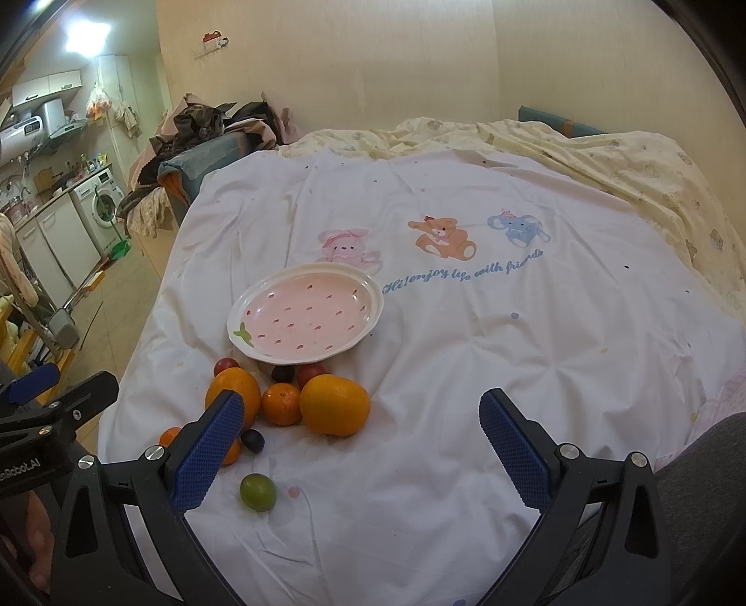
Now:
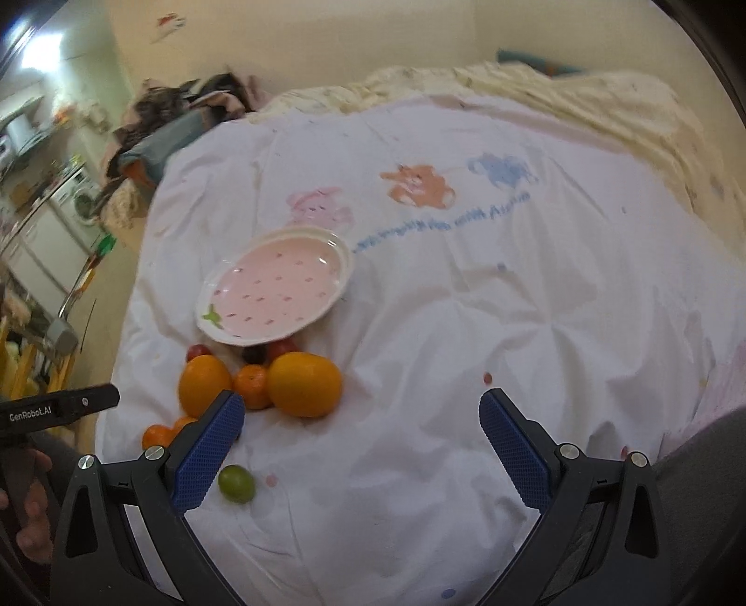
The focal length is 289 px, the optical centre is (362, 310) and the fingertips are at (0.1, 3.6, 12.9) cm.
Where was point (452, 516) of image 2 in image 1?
[464, 531]
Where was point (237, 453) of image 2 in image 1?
[260, 463]
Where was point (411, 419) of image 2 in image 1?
[431, 444]
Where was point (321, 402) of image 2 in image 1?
[349, 423]
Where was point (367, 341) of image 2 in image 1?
[392, 374]
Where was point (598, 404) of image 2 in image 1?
[595, 432]
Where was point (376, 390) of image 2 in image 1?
[400, 417]
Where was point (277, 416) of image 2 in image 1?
[303, 433]
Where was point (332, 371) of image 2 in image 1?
[361, 395]
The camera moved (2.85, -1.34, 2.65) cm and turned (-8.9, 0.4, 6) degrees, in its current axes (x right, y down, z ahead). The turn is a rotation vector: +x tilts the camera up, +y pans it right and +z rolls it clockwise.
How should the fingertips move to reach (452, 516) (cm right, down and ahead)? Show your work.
In image 1: (464, 531)
Lens distortion: too large to triangulate
Estimated depth: about 15.6 cm
Right of the camera: about 6.3 cm
Down from the camera: about 14.4 cm
From the fingertips = (right, down, depth) - fingertips = (6.3, 14.4, 15.6) - (0.1, 3.6, 12.9) = (6.2, 10.8, 2.7) cm
Between the fingers? no
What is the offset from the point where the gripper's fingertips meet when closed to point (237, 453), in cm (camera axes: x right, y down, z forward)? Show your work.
In image 1: (260, 463)
Lens distortion: too large to triangulate
Estimated depth: about 21.4 cm
Right of the camera: about -11.0 cm
Down from the camera: about 12.6 cm
From the fingertips = (right, down, depth) - fingertips = (-11.0, 12.6, 21.4) - (0.1, 3.6, 12.9) = (-11.1, 9.0, 8.5) cm
Between the fingers? no
